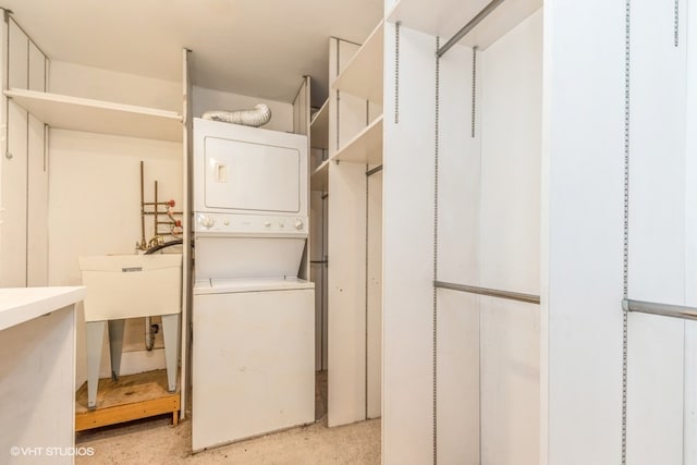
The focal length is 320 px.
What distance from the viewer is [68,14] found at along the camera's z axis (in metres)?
1.82

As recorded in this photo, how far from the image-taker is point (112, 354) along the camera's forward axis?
2283 millimetres

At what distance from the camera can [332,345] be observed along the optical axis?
2090mm

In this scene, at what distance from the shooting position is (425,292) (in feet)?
4.41

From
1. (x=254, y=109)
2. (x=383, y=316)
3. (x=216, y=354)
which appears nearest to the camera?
(x=383, y=316)

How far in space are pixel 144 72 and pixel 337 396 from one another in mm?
2806

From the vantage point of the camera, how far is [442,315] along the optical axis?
1.36 metres

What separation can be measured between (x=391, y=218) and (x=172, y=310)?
5.35 ft

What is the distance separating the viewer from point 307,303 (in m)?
2.10

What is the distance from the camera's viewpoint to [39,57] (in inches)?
84.5

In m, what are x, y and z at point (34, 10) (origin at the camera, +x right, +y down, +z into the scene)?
(-1.76, -1.24, 1.77)

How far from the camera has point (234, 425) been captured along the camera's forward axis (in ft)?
6.21

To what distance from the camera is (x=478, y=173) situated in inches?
56.5

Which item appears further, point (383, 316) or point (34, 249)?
point (34, 249)

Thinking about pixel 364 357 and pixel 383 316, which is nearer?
pixel 383 316

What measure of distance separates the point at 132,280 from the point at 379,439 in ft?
5.94

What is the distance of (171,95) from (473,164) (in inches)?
97.5

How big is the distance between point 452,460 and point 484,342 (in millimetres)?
521

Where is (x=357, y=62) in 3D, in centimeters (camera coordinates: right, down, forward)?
(5, -94, 175)

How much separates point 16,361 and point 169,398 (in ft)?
4.27

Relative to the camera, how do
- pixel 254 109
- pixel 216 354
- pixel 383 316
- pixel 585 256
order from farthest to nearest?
1. pixel 254 109
2. pixel 216 354
3. pixel 383 316
4. pixel 585 256

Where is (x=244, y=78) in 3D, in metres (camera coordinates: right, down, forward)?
(-0.84, -1.24, 2.55)

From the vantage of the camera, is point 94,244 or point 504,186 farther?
point 94,244
